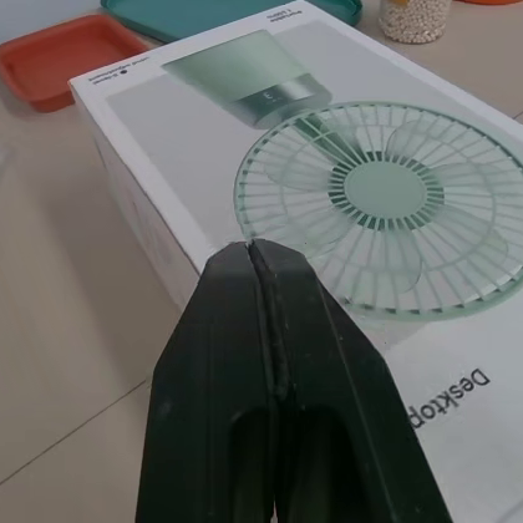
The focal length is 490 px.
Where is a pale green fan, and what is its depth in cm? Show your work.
Location: (417, 218)
Opposite edges: (278, 125), (515, 288)
Apparent size = √((515 − 278)² + (288 − 125)²) = 288 px
Actual size ≈ 11.3 cm
Distance from the camera = focal length × actual size ÷ apparent size = 490 × 11.3 ÷ 288 = 19.2 cm
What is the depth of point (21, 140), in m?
0.385
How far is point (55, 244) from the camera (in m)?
0.305
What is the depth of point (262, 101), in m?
0.232
